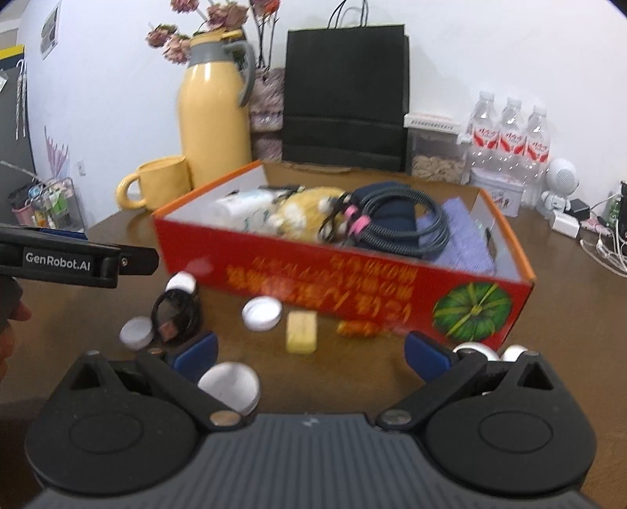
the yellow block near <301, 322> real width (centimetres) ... 2
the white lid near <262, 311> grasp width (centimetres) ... 3
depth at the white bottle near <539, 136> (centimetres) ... 42
